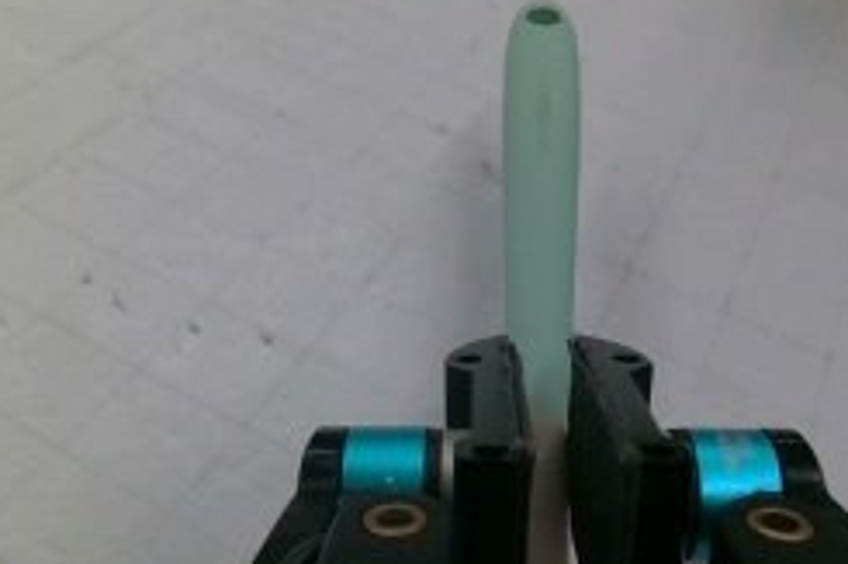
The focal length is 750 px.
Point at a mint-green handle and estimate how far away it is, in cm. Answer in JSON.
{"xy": [541, 84], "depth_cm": 14.6}
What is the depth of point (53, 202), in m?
0.163
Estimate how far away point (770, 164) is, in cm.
20.6
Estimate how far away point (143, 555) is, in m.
0.120
